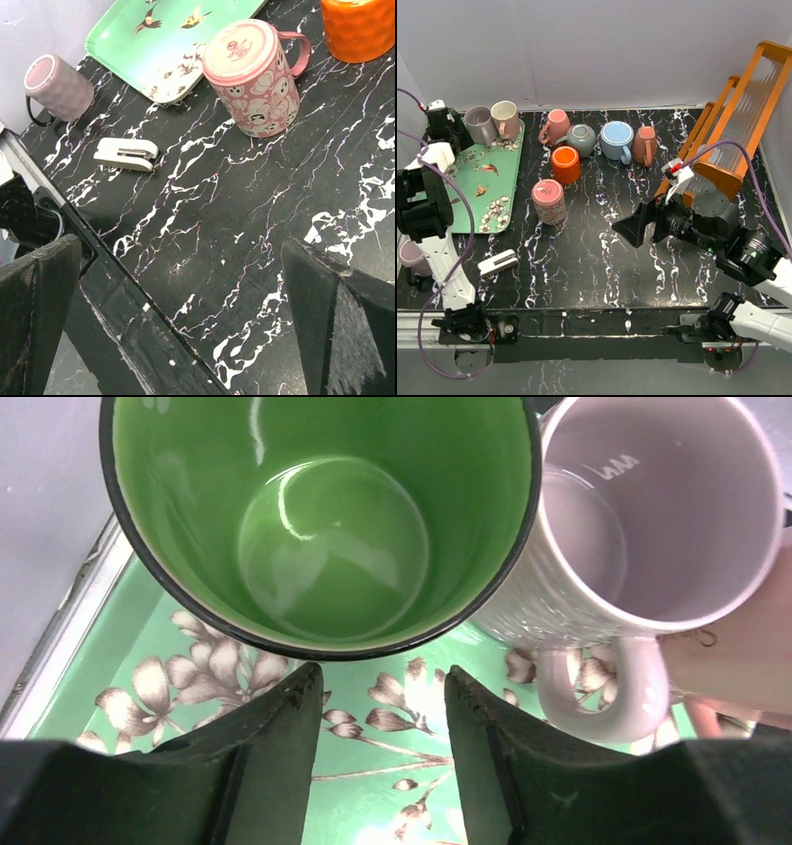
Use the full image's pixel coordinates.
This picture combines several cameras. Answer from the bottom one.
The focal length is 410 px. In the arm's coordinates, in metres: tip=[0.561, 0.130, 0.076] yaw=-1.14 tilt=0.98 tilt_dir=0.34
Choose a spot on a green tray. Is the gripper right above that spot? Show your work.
Green tray: pixel (393, 770)
Where the gripper would land: (370, 671)
Gap right in the image ≈ 0.012 m
Gap up in the image ≈ -0.048 m
Image right, in the arm's axes = (cos(yaw), sin(yaw)) = (cos(-1.14), sin(-1.14)) = (0.418, -0.909)
Image up, in the arm's axes = (-sin(yaw), cos(yaw)) = (0.909, 0.418)
Move = gap right × image right + gap up × image up = 0.012 × (0.418, -0.909) + (-0.048) × (0.909, 0.418) = (-0.039, -0.031) m
Goal = tip + move = (0.561, 0.130) + (-0.039, -0.031) = (0.522, 0.099) m
Distance to move = √((-0.039)² + (-0.031)²) = 0.050 m
Lined up (within 0.02 m)? 0.050 ≥ 0.02, so no
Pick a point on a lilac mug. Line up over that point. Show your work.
Lilac mug: pixel (654, 518)
Where the gripper would land: (370, 671)
Gap right in the image ≈ 0.128 m
Gap up in the image ≈ 0.070 m
Image right, in the arm's axes = (cos(yaw), sin(yaw)) = (cos(-1.14), sin(-1.14)) = (0.418, -0.909)
Image up, in the arm's axes = (-sin(yaw), cos(yaw)) = (0.909, 0.418)
Move = gap right × image right + gap up × image up = 0.128 × (0.418, -0.909) + 0.070 × (0.909, 0.418) = (0.117, -0.087) m
Goal = tip + move = (0.561, 0.130) + (0.117, -0.087) = (0.678, 0.043) m
Distance to move = √(0.117² + (-0.087)²) = 0.146 m
Lined up to begin with (within 0.02 m)? 0.146 ≥ 0.02, so no
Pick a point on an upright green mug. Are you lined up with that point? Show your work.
Upright green mug: pixel (317, 518)
Where the gripper would land: (370, 671)
Gap right in the image ≈ -0.025 m
Gap up in the image ≈ 0.060 m
Image right, in the arm's axes = (cos(yaw), sin(yaw)) = (cos(-1.14), sin(-1.14)) = (0.418, -0.909)
Image up, in the arm's axes = (-sin(yaw), cos(yaw)) = (0.909, 0.418)
Move = gap right × image right + gap up × image up = -0.025 × (0.418, -0.909) + 0.060 × (0.909, 0.418) = (0.044, 0.048) m
Goal = tip + move = (0.561, 0.130) + (0.044, 0.048) = (0.605, 0.178) m
Distance to move = √(0.044² + 0.048²) = 0.065 m
Lined up (within 0.02 m)? 0.065 ≥ 0.02, so no
